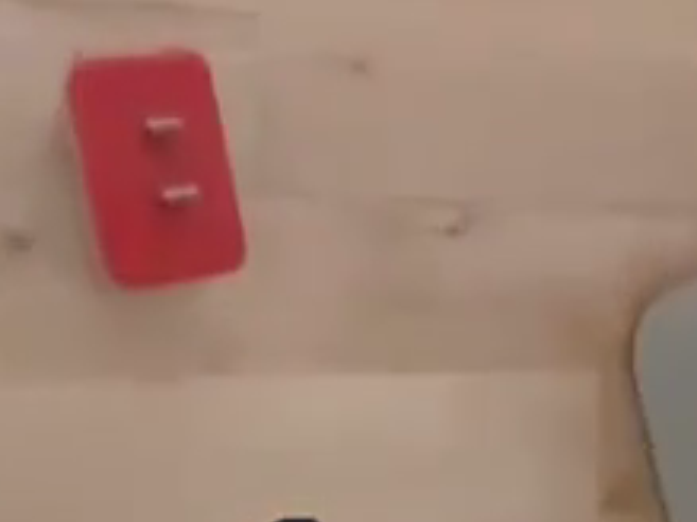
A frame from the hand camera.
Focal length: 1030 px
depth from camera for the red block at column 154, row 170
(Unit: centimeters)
21.2cm
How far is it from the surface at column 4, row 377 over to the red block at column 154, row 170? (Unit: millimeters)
79mm
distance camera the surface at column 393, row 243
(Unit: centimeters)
29.0cm
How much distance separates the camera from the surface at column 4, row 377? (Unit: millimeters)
261mm
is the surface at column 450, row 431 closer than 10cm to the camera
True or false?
false
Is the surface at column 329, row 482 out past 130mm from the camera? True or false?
true
